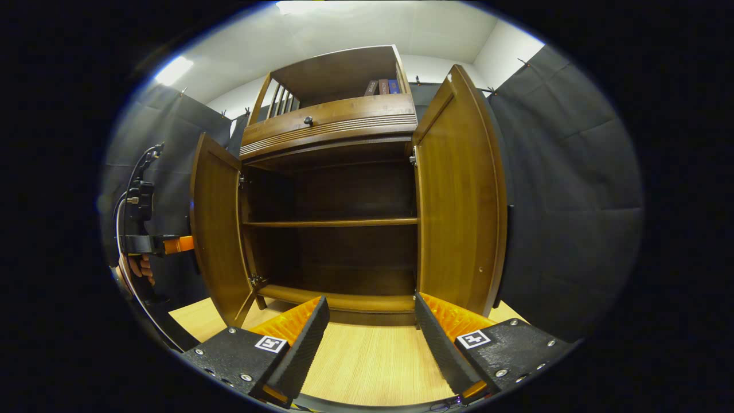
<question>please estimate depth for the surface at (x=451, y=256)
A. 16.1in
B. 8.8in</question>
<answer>B. 8.8in</answer>
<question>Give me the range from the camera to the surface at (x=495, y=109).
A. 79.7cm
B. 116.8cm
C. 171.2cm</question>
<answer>A. 79.7cm</answer>
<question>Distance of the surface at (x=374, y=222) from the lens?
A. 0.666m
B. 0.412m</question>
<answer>B. 0.412m</answer>
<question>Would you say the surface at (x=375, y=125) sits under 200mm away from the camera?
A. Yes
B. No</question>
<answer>B. No</answer>
